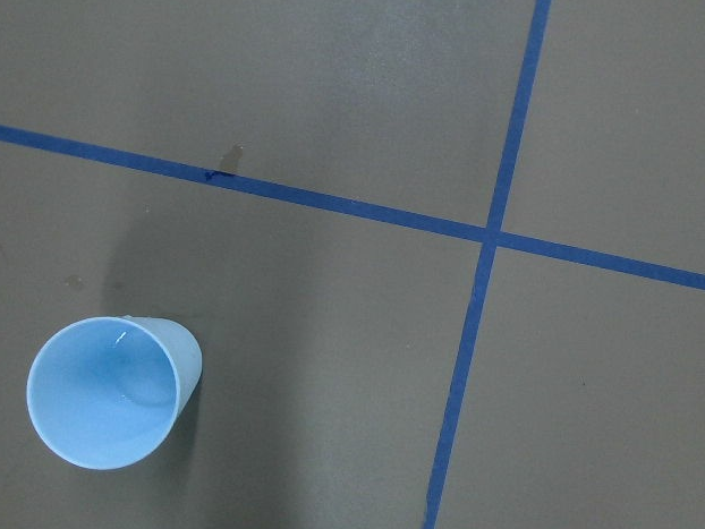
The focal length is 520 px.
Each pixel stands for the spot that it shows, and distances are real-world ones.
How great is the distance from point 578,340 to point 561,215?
3.29 inches

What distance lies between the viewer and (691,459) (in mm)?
351

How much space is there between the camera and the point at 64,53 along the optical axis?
1.105 ft

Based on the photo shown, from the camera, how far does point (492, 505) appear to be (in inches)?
13.72

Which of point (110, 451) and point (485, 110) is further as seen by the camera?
point (485, 110)

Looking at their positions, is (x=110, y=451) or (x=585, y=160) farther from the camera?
(x=585, y=160)

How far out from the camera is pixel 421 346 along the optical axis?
1.132ft

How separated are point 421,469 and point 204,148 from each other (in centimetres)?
25.4

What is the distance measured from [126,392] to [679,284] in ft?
1.209

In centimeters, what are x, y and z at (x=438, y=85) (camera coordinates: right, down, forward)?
(5.6, -11.7, 34.2)

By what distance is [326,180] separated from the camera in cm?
34.2

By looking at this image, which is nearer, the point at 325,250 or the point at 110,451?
the point at 110,451

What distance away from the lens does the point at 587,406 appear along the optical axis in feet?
1.144

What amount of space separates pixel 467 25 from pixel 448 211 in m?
0.122

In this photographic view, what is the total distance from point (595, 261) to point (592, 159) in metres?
0.067

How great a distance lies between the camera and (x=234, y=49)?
1.112 ft

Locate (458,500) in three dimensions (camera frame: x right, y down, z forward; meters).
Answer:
(0.071, 0.157, 0.348)

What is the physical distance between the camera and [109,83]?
1.108ft

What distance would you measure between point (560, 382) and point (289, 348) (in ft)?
0.595

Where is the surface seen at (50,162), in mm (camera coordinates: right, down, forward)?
(-196, -66, 338)

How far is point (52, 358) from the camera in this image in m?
0.267
